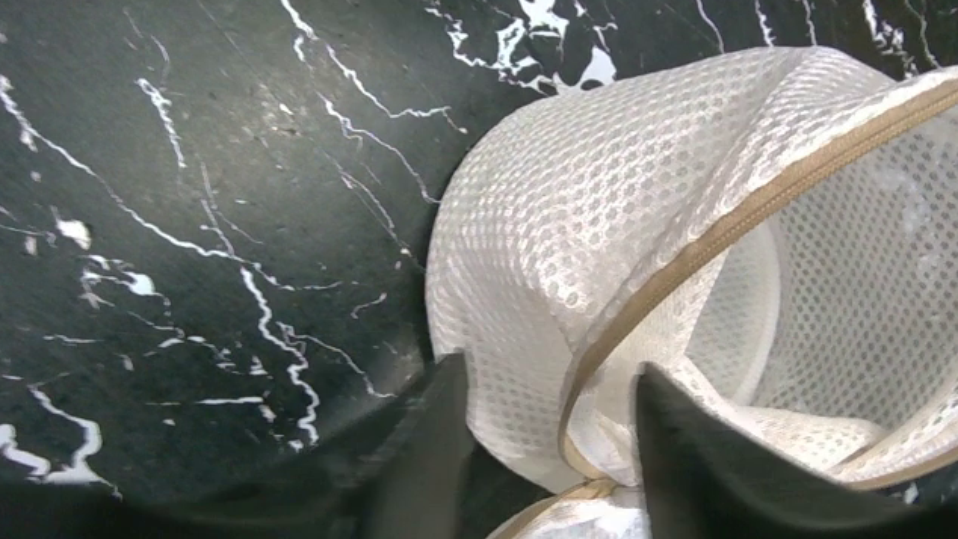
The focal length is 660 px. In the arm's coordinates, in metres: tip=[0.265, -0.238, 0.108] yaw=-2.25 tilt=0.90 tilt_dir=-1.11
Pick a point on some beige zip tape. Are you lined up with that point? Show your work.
Beige zip tape: pixel (886, 127)
Where the gripper would land if lowered straight down: (448, 332)
Error right in the picture ≈ 0.053 m
Error up in the picture ≈ 0.053 m
Picture right, in the arm's axes = (cos(yaw), sin(yaw)) = (cos(-2.25), sin(-2.25)) = (-0.628, -0.778)
Picture up, in the arm's axes = (-sin(yaw), cos(yaw)) = (0.778, -0.628)
Move = error right · picture right + error up · picture up = 0.053 · (-0.628, -0.778) + 0.053 · (0.778, -0.628) = (0.008, -0.075) m
Goal = tip + move = (0.265, -0.238) + (0.008, -0.075) = (0.273, -0.313) m
Distance to move = √(0.008² + (-0.075)²) = 0.075 m
Lined up (within 0.02 m)? 0.075 ≥ 0.02, so no
